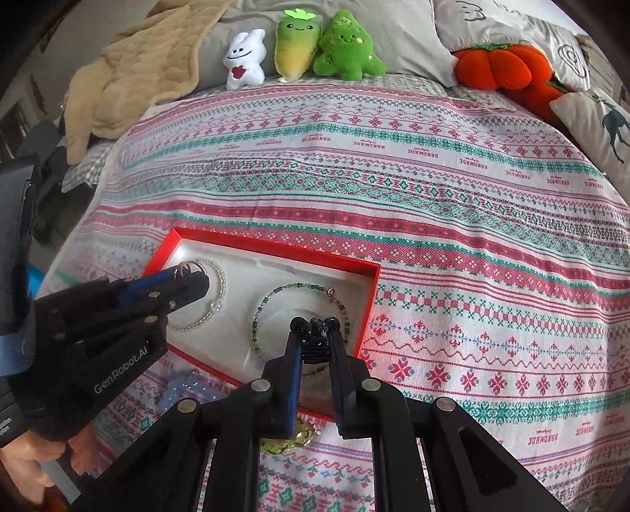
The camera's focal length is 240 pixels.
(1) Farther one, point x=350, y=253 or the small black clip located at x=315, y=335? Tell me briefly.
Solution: Point x=350, y=253.
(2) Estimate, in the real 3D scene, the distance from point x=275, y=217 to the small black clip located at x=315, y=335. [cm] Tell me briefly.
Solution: ~15.5 cm
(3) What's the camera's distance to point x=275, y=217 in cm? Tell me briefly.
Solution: Around 24.1 cm.
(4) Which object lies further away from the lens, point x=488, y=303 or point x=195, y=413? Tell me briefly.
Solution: Point x=488, y=303 is the more distant one.
